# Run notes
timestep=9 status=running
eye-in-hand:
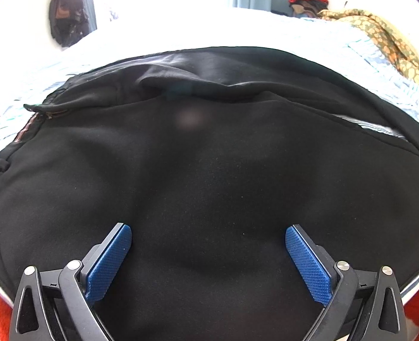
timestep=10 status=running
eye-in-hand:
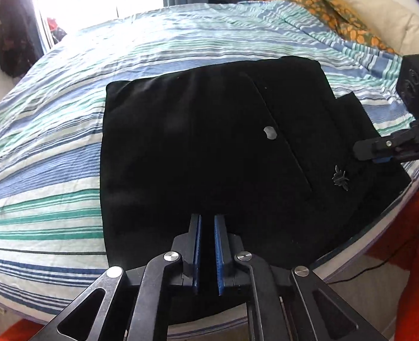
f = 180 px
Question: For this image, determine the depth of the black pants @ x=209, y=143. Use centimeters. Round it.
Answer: about 15 cm

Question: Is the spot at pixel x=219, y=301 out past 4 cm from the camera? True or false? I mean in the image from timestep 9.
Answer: true

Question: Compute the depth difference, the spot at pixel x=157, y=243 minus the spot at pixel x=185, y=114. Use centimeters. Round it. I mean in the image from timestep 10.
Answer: about -4 cm

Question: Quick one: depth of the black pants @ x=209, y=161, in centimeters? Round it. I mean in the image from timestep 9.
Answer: about 13 cm

